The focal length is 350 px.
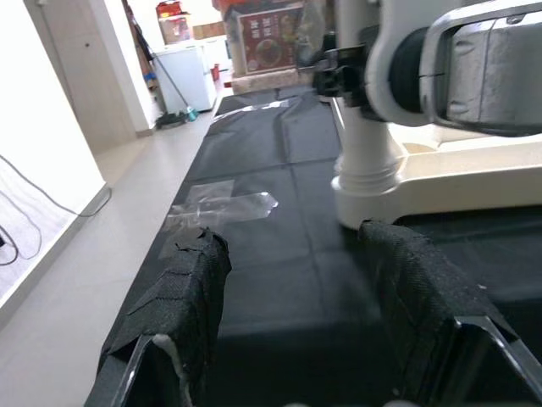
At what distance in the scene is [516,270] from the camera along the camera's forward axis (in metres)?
0.23

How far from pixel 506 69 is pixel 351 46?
5.03 inches

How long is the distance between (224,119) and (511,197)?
22.21 inches

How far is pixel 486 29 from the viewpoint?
0.13 m

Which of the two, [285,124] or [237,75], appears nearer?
[285,124]

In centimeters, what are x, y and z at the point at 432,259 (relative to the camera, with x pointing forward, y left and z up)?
(7.3, -3.3, -1.2)

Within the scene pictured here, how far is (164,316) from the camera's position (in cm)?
6.4

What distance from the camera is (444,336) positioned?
0.06 meters

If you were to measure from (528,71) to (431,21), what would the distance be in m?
0.08

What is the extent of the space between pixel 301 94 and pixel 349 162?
58.4 cm

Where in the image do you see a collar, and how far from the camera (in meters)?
(366,181), 0.279 meters

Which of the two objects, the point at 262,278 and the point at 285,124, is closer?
the point at 262,278

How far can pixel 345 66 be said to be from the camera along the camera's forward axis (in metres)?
0.23

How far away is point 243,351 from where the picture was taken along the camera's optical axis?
0.721 feet

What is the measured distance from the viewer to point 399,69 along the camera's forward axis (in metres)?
0.19

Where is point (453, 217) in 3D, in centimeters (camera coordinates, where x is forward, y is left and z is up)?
(29.7, -15.3, -1.2)

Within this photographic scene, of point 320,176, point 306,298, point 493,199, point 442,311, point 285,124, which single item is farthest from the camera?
point 285,124

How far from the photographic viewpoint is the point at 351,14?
228 mm
